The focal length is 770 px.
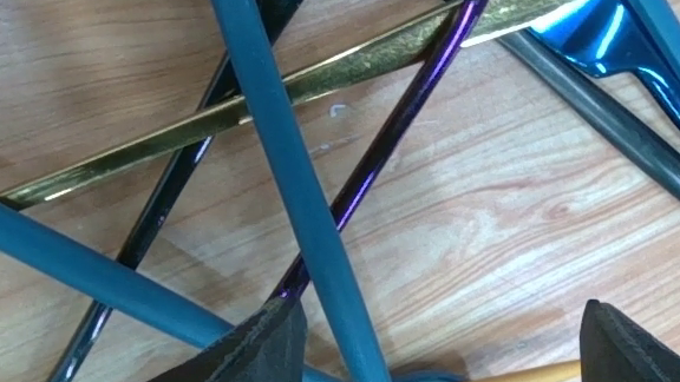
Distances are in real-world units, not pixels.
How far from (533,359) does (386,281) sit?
55 millimetres

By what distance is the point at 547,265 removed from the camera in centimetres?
19.6

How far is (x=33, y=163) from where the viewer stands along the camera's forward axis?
0.516 ft

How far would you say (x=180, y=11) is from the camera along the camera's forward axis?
15.0cm

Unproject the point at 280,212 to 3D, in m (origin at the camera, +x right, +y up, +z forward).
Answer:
(-0.012, -0.005, 0.173)

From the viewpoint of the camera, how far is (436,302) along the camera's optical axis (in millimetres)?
193

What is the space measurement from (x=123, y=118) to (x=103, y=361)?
58 mm

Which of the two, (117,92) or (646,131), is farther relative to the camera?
(646,131)

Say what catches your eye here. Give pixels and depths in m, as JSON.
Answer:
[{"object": "iridescent blue knife", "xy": [672, 86], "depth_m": 0.174}, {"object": "gold spoon", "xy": [210, 122], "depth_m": 0.151}, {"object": "teal spoon", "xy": [266, 96], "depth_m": 0.143}]

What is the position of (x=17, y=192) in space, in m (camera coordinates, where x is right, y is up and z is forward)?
(-0.059, -0.001, 0.151)

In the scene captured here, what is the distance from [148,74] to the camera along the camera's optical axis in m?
0.15

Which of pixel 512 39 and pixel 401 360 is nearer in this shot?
pixel 512 39

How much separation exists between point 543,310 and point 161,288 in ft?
0.33

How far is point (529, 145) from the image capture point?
179mm

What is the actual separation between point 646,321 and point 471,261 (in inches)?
2.55

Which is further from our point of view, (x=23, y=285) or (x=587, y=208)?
(x=587, y=208)

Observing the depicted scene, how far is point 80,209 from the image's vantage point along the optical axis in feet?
0.53

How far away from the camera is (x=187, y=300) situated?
0.18m
